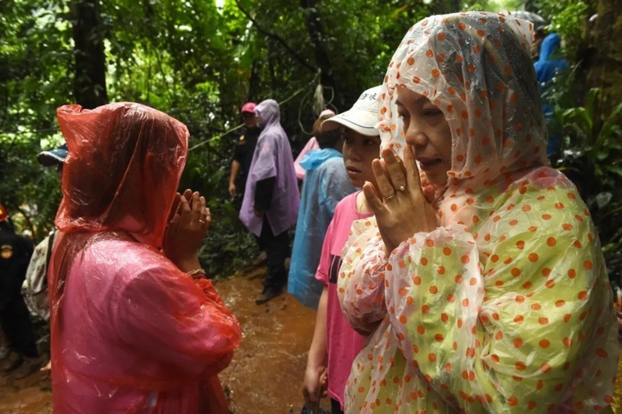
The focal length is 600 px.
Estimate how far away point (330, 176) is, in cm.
227.1
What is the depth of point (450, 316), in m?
0.981
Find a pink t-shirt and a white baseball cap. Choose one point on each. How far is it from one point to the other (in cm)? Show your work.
Pink t-shirt: at (334, 317), depth ≈ 154.4 cm
White baseball cap: at (361, 113), depth ≈ 167.3 cm
Difference across the image ≈ 54.7 cm
Depth difference = 167.3 − 154.4 = 12.9 cm
Total distance = √(difference across the image² + depth difference²) = √(54.7² + 12.9²) = 56.2 cm
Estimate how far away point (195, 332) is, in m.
1.266
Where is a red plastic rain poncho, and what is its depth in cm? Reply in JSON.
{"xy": [128, 277], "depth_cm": 121.7}
